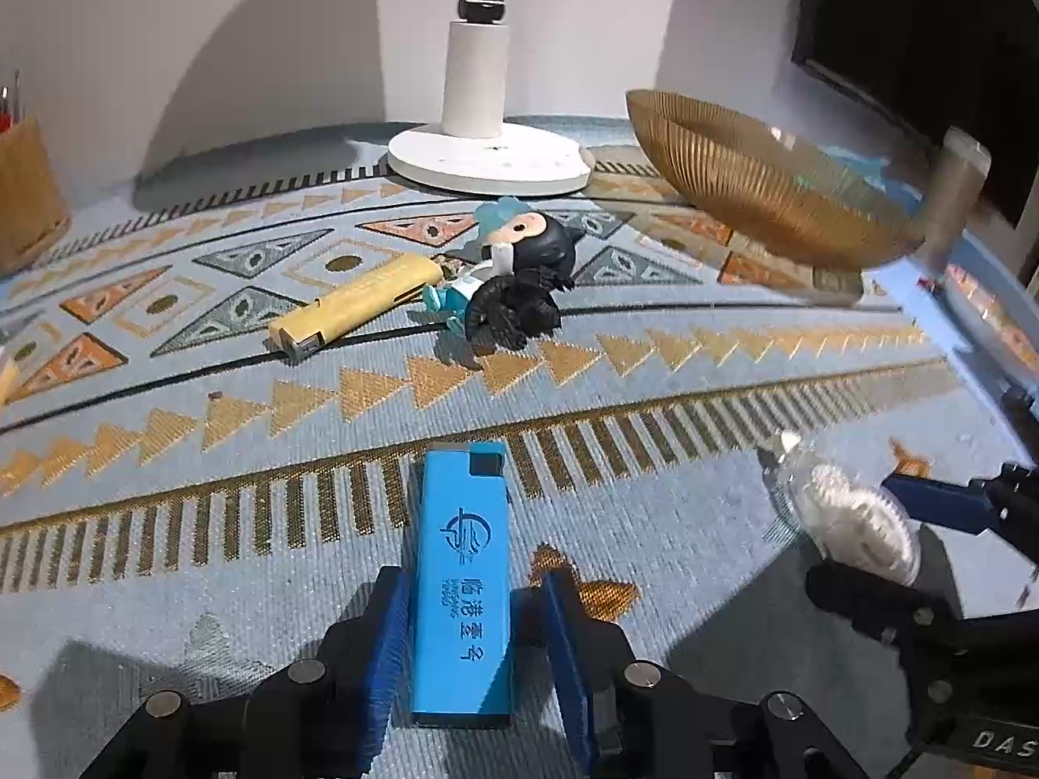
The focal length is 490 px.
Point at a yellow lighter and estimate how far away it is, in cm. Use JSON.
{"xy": [355, 302], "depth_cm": 18.9}
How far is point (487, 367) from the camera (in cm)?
18.5
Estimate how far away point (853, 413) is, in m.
0.188
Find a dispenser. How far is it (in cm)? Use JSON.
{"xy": [856, 523], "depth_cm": 13.3}
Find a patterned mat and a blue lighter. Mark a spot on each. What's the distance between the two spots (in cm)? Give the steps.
Patterned mat: at (241, 641), depth ≈ 11.6 cm
Blue lighter: at (463, 586), depth ≈ 11.7 cm
Gap across the image ≈ 6.4 cm
Depth gap = 11.7 − 11.6 = 0.1 cm
Straight-line distance = √(gap across the image² + depth gap²) = √(6.4² + 0.1²) = 6.4 cm
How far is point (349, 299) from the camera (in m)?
0.189
